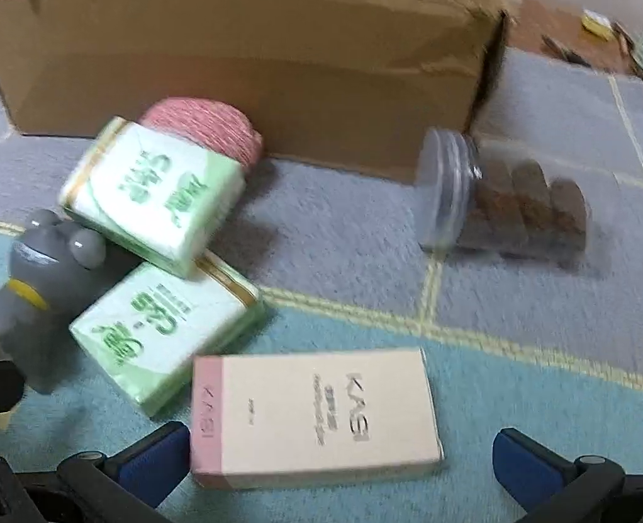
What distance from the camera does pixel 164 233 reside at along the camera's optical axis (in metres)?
0.161

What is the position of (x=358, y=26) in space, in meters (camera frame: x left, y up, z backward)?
(-0.013, 0.095, -0.172)

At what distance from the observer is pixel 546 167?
0.856 feet

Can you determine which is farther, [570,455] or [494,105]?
[494,105]

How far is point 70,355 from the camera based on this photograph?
0.172 m

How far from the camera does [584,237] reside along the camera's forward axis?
0.191m

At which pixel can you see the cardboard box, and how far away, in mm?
(234, 58), 196 mm

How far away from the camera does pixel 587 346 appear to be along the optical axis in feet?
0.600

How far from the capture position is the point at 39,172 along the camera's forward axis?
243 millimetres

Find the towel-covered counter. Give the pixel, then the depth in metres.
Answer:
(548, 392), 0.169 metres

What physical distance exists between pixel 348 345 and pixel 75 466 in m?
0.119

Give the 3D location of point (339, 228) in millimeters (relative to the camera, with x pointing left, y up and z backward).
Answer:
(-8, 15, -219)

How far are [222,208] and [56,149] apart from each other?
0.527ft

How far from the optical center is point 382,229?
21.9cm

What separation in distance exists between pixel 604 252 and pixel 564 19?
421 mm

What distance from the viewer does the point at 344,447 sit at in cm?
13.2

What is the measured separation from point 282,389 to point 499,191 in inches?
4.58

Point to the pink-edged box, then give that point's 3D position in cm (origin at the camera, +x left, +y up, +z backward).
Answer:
(316,418), at (0.2, -4.7, -13.7)

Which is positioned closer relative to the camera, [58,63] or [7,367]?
[7,367]
